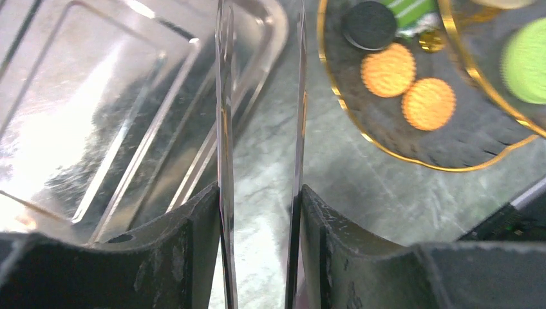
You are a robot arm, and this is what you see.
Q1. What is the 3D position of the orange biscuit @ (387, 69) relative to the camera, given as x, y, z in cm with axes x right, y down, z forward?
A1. (10.4, -7.8, 24.8)

